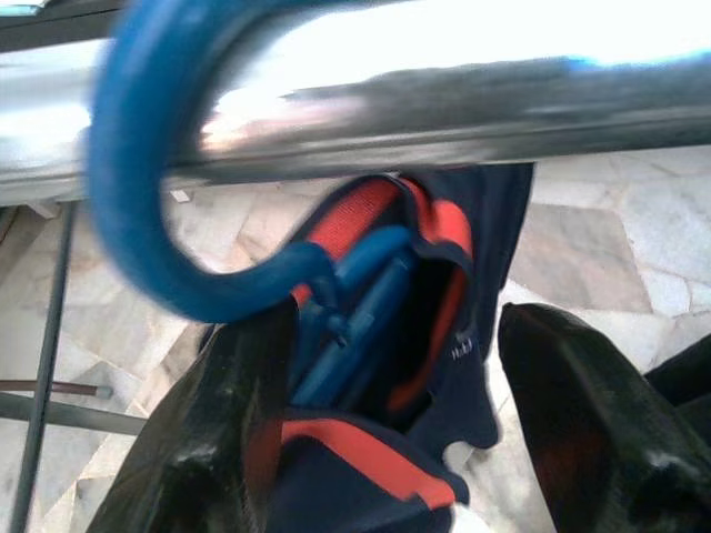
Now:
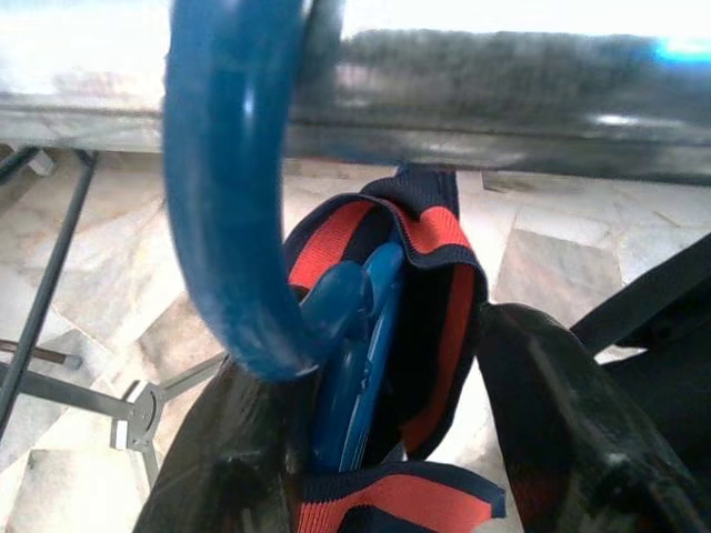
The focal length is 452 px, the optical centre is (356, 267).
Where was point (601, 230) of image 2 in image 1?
[600, 191]
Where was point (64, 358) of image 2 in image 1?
[95, 389]
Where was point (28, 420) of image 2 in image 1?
[70, 452]
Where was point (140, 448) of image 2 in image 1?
hidden
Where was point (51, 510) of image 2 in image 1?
out of view
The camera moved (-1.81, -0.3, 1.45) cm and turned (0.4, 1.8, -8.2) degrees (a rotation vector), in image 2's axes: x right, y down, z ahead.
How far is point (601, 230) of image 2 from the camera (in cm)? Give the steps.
In image 1: (600, 191)
Lens distortion: small
Without the rotation = (600, 191) rotated by (-0.4, -1.8, 8.2) degrees = (590, 229)
Parallax in x = 590 - 601 = -11 px
Pixels from centre = 590 - 356 = 234 px
Depth = (focal length * move right - pixels from centre * move ahead) / parallax = (452 * (-1.81) - 234 * 1.45) / (-11) = (-818.12 - 339.3) / (-11) = -1157.42 / (-11) = 105.2 cm
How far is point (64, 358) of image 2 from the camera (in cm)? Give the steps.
In image 1: (95, 389)
Lens distortion: small
Without the rotation = (95, 389) rotated by (-0.4, -1.8, 8.2) degrees = (60, 354)
Parallax in x = 60 - 64 = -4 px, too small to triangulate
Estimated depth ≈ 90.7 cm
